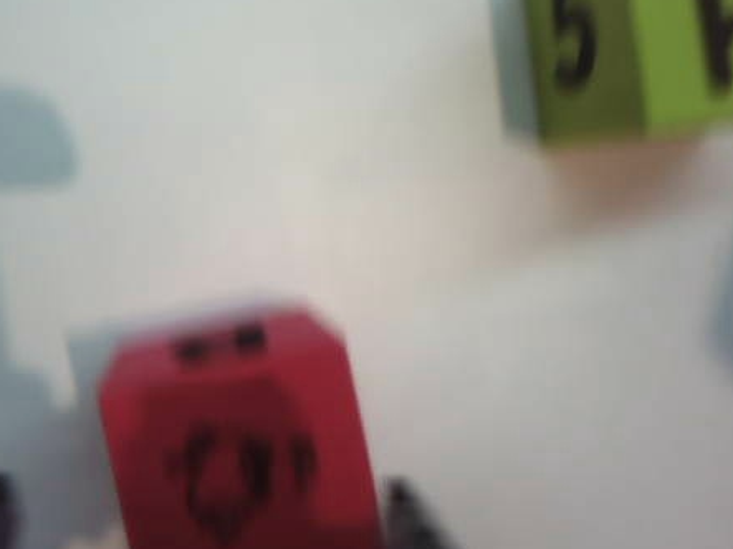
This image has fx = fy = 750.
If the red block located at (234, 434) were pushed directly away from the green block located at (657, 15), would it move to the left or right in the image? Left.
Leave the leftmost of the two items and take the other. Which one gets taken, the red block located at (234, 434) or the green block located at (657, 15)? The green block.
